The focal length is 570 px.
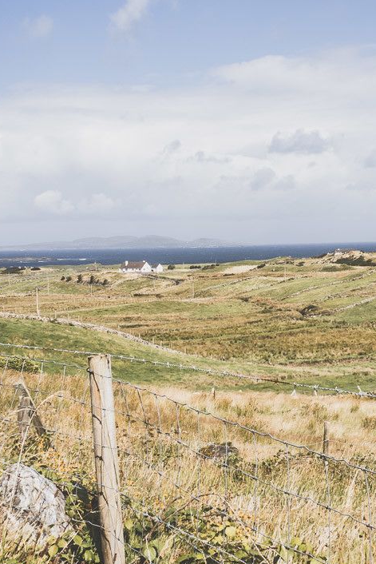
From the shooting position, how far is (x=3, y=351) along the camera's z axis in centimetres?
2599

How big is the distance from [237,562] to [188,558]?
408 millimetres

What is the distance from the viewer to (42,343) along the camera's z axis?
105ft

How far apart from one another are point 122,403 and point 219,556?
12630 millimetres

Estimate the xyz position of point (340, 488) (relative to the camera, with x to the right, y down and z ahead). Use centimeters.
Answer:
(236, 321, 861)

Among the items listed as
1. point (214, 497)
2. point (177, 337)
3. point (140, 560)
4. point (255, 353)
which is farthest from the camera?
point (177, 337)

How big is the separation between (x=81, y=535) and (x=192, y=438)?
7247mm

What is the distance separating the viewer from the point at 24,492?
5.09 m

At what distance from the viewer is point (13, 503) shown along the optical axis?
4.99 meters

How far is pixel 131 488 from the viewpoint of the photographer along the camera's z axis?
19.6ft

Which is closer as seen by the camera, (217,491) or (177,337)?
(217,491)

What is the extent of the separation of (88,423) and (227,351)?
4465 centimetres

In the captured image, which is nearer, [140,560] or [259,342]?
[140,560]

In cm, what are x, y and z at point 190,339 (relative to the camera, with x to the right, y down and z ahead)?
(40, 678, 6579)

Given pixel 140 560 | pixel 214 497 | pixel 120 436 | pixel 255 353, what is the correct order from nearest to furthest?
pixel 140 560
pixel 214 497
pixel 120 436
pixel 255 353

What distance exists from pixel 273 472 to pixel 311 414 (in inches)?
428

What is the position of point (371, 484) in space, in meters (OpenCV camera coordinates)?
(3.15, 3.49, 9.52)

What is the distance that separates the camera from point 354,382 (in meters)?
37.7

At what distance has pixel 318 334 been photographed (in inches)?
2492

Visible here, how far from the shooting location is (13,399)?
11.3 m

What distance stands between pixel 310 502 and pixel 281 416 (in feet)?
41.0

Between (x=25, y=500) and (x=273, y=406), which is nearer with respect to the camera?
(x=25, y=500)

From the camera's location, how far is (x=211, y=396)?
20997 millimetres
